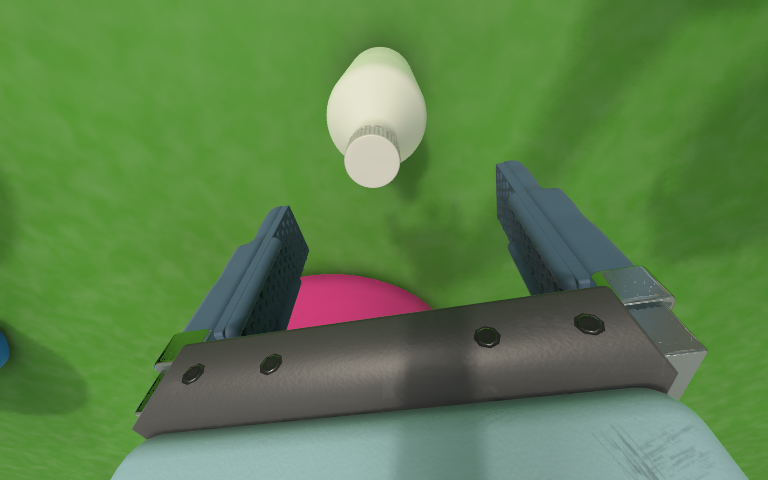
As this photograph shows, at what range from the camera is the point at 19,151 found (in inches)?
19.28

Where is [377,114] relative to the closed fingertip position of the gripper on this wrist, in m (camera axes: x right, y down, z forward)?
(-0.009, -0.077, 0.079)

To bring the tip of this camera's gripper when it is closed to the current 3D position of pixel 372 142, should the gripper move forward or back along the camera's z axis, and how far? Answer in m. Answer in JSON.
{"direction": "forward", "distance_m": 0.043}

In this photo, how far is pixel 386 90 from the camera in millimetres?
244

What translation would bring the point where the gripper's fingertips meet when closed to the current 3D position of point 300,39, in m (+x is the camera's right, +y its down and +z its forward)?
(-0.110, -0.239, 0.250)

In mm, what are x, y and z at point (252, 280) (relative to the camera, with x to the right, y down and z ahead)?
(-45, 14, 109)

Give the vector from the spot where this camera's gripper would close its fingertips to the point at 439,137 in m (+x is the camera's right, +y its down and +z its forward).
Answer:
(0.077, -0.137, 0.319)

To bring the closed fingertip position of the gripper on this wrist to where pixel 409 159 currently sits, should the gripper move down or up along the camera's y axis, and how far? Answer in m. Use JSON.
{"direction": "up", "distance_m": 0.110}

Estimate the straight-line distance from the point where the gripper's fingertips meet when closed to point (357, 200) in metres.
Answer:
0.387

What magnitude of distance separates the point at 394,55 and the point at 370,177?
211mm

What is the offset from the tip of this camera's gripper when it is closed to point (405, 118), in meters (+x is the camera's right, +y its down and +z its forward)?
(0.012, -0.080, 0.095)

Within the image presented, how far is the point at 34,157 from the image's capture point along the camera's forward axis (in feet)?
1.624

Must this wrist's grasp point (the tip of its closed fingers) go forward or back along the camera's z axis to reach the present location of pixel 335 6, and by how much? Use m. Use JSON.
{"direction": "forward", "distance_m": 0.231}

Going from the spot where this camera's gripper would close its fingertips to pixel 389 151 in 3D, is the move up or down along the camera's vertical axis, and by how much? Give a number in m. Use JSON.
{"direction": "up", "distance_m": 0.041}

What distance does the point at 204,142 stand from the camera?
47.9 cm

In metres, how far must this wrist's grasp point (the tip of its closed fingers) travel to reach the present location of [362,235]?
0.423

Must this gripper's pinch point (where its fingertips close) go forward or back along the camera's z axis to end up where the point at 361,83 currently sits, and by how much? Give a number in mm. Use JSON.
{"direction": "forward", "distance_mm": 96}

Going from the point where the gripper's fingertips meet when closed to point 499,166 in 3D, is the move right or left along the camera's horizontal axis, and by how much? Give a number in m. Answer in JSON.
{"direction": "right", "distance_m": 0.044}

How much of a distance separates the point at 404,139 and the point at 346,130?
4.6 cm
